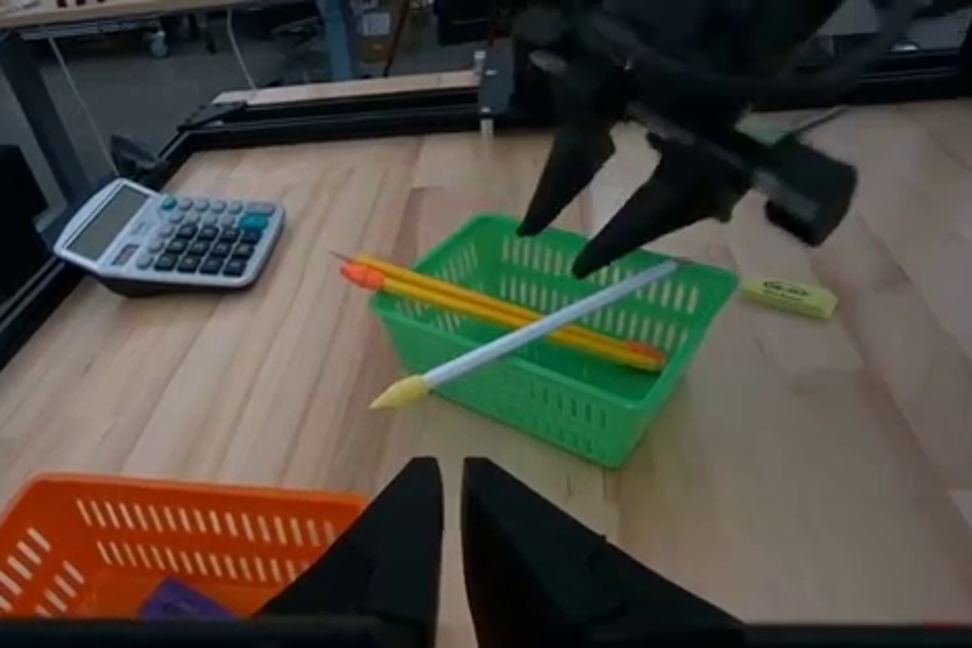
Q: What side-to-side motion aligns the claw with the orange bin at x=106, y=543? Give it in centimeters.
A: Best guess: 14.0 cm left.
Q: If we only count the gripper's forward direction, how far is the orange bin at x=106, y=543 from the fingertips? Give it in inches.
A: 6.1 in ahead.
